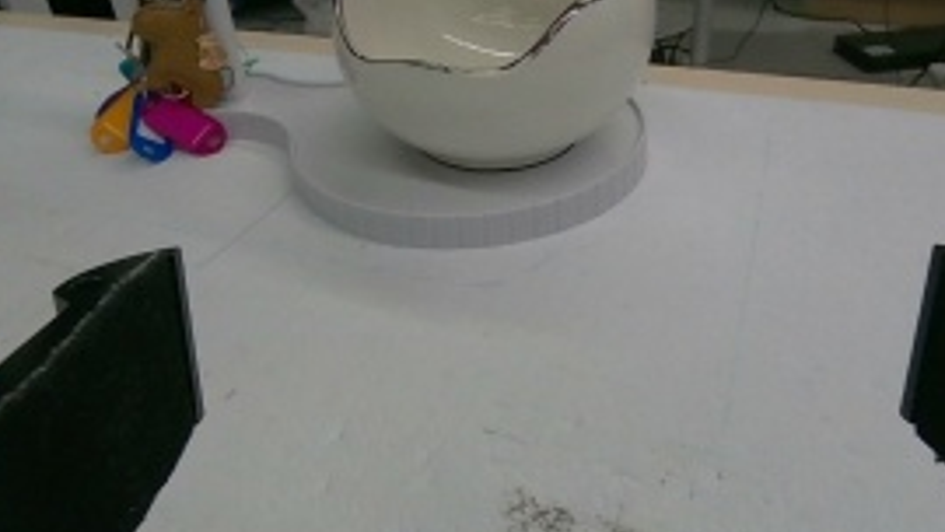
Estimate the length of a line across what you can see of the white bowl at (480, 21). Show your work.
True span ~ 12.6 cm
Endpoints: (337, 21), (652, 21)
Span in the image = 652 - 337 = 315 px
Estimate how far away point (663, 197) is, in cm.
32.4
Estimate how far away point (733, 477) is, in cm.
20.5
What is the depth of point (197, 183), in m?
0.36
